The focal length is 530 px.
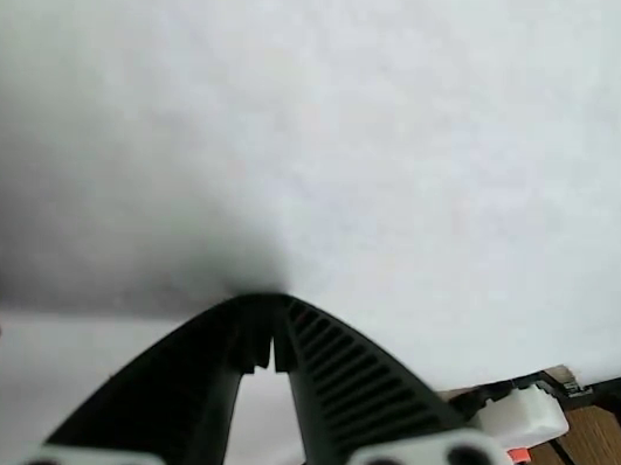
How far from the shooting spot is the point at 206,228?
11.9 cm

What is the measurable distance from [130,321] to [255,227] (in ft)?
0.153

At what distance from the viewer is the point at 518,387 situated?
0.764ft

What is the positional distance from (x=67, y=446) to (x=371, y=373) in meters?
0.052

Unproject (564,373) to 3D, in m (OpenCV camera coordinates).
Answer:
(0.115, 0.064, 0.250)

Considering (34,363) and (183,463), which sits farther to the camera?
(34,363)

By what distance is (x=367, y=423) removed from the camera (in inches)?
3.51

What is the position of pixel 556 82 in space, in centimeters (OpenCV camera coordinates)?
(4.9, -3.0, 10.7)

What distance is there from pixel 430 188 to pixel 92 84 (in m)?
0.076

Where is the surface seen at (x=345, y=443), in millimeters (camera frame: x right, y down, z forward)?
(5, 33, 85)

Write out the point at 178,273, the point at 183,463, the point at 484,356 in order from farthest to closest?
the point at 484,356, the point at 178,273, the point at 183,463

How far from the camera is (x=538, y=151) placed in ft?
0.403

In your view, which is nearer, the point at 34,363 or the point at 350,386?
the point at 350,386

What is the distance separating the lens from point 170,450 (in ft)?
0.271

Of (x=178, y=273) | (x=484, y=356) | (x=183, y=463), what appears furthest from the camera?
(x=484, y=356)

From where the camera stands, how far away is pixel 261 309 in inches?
5.04

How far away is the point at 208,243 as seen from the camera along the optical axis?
0.123m

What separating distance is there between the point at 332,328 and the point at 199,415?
0.034 m

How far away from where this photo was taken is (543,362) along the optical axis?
23.7 cm

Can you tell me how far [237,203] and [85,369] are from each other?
7.9 cm

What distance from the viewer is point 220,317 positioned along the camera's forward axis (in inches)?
4.66

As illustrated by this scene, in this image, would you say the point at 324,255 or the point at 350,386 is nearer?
the point at 350,386
